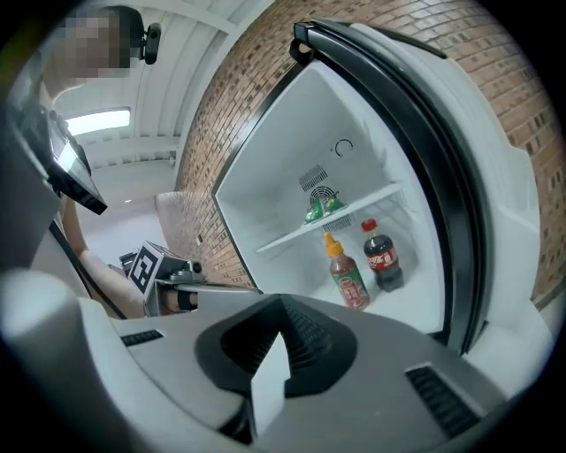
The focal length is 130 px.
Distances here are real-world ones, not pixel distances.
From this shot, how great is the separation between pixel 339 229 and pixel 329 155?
8.08 inches

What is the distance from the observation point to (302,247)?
0.46 metres

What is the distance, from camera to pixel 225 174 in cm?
28.0

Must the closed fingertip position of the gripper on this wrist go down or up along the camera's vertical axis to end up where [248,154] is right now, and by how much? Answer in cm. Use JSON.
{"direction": "up", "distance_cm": 20.0}

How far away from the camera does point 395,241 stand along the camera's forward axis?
267mm

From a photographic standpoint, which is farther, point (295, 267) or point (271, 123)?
point (295, 267)

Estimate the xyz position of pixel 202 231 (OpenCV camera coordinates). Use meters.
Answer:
(-0.870, 0.044, 1.362)

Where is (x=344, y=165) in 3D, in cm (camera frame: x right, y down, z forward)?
(15.9, -15.7, 29.9)

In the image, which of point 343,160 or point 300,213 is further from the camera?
point 300,213

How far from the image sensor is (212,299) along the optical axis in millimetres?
121

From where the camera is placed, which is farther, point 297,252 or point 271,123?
point 297,252

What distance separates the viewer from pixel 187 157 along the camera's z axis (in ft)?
3.90

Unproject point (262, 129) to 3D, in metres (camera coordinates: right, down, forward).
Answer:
(-0.032, -0.166, 0.196)

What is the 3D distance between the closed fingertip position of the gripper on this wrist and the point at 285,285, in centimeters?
30.7

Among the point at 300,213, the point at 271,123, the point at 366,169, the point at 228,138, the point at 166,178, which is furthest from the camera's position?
the point at 166,178

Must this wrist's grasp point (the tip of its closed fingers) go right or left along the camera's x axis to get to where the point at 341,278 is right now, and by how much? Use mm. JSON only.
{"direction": "right", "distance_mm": 121}

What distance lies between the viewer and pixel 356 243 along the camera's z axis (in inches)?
13.31

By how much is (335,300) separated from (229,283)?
128.5cm

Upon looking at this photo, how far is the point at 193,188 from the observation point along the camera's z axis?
1.25 metres

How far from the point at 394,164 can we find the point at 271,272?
14.43 inches

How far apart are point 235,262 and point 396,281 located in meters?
1.09

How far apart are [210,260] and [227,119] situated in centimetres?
141.5

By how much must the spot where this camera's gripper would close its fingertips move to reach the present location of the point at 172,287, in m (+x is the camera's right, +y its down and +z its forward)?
(-0.126, 0.020, 0.022)

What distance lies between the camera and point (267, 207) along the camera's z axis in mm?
445

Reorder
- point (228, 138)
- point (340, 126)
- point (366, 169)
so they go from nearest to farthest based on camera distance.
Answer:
point (340, 126) → point (366, 169) → point (228, 138)

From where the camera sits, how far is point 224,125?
2.371ft

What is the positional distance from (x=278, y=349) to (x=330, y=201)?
1.354 ft
